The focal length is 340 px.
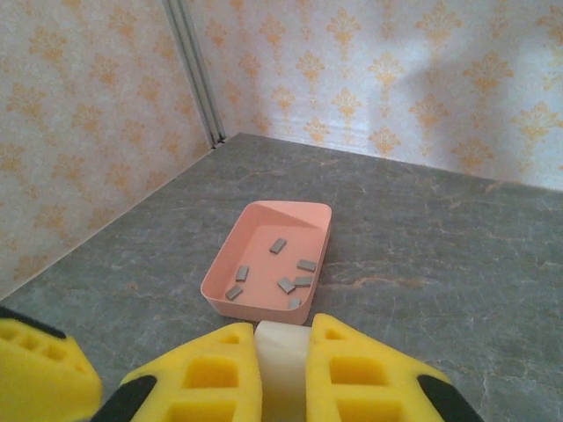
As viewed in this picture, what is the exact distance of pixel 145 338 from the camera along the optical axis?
413mm

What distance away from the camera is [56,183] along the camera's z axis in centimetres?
60.6

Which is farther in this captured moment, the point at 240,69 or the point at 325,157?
the point at 240,69

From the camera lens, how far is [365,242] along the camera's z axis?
47.6cm

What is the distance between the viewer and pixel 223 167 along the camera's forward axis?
70.9 centimetres

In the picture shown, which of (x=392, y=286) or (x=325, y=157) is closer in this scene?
(x=392, y=286)

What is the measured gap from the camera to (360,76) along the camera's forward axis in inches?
22.53

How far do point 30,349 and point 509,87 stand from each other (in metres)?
0.56

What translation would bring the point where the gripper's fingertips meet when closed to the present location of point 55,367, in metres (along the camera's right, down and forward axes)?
(-0.101, 0.034, 0.056)

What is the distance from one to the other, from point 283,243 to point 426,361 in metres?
0.23

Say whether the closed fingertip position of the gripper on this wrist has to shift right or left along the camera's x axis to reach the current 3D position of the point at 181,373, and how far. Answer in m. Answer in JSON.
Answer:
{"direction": "left", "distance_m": 0.020}

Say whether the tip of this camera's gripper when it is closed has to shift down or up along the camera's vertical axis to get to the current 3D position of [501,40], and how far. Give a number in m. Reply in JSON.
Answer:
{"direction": "up", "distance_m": 0.248}

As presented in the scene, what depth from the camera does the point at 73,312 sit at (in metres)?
0.47

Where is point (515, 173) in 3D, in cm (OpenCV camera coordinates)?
(34.9, -5.2, 51.6)

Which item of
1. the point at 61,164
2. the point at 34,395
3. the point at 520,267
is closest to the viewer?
the point at 34,395

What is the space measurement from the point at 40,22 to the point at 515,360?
0.77 meters

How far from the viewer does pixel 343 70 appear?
22.96 inches

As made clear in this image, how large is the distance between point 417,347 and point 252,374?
338 mm

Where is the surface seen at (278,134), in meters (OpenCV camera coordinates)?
(-0.015, -0.162, 0.762)

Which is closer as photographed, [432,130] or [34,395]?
[34,395]

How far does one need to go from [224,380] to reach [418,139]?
57.7 cm

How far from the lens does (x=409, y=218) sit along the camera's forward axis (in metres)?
0.50

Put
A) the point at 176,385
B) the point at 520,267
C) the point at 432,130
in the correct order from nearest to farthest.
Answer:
the point at 176,385
the point at 520,267
the point at 432,130

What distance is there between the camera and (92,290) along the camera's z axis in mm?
494

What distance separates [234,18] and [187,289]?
1.668 feet

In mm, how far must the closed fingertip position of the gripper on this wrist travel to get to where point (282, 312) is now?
280

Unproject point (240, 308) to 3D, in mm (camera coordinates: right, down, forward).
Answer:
(-50, 112, 383)
